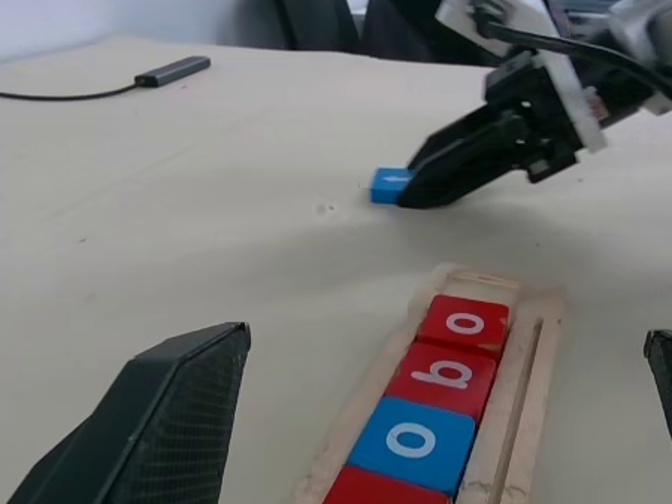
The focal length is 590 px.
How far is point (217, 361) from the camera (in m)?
0.086
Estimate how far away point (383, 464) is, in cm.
15.8
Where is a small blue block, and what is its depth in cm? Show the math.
Pixel: (412, 442)
Edges: (366, 427), (466, 459)
Apparent size = √((466 − 366)² + (459 − 427)²) = 105 px
Physical size ≈ 3.0 cm
Depth = focal length × physical size / apparent size = 590 × 3.0 / 105 = 16.9 cm
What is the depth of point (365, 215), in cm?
32.5
